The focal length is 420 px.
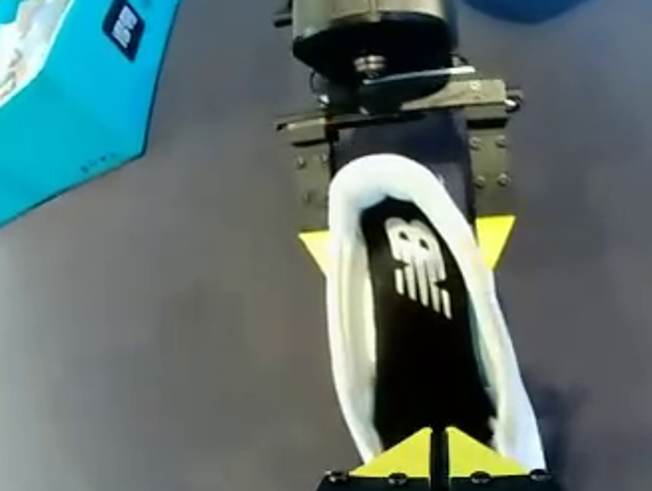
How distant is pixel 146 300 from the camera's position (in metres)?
0.316

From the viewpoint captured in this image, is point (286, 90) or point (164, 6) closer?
point (286, 90)

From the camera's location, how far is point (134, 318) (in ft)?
1.033

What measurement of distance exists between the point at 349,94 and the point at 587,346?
0.676ft

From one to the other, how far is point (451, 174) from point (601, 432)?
198 mm

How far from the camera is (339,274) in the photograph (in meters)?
0.191

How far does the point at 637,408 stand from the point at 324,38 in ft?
0.892

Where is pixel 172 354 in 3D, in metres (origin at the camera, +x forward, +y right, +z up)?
(0.296, -0.119, -0.077)

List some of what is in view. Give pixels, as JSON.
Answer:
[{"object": "black insole", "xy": [421, 330]}]

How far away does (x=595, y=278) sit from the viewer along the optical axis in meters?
0.227

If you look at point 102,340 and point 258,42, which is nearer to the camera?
point 102,340

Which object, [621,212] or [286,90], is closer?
[621,212]

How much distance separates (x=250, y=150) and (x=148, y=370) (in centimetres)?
18.5

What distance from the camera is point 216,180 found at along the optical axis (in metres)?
0.326

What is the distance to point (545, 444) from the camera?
0.687 feet

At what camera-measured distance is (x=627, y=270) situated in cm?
22.2

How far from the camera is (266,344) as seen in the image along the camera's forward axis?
0.278m

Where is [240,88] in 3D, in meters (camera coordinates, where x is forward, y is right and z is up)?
(0.349, -0.081, 0.134)
